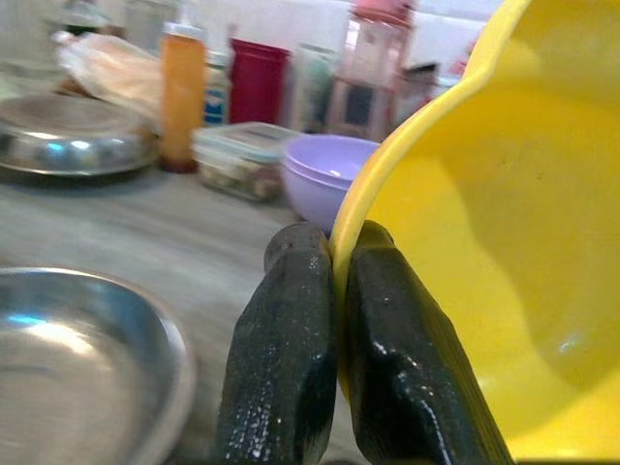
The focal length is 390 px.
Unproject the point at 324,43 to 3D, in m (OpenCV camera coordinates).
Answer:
(0.021, -0.288, 0.621)

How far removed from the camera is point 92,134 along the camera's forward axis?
0.379m

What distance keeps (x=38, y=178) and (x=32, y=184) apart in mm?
14

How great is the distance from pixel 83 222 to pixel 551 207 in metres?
0.324

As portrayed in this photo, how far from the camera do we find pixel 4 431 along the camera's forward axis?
0.485 ft

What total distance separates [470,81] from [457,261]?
0.072 meters

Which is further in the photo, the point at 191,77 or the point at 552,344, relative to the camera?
the point at 191,77

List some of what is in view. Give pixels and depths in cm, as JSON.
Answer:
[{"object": "yellow bowl", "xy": [483, 243], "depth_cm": 13.1}]

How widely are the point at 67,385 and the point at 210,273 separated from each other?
12.2 centimetres

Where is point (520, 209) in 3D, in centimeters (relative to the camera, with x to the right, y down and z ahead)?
(7.0, -0.5, 13.1)

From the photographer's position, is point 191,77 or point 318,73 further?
point 318,73

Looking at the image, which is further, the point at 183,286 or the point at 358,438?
the point at 183,286

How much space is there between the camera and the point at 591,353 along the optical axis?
14.2 centimetres

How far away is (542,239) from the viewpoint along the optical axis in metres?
0.136

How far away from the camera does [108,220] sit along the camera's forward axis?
0.326m

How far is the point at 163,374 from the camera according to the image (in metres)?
0.170

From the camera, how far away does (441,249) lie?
12.6 cm

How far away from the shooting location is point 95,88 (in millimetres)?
464
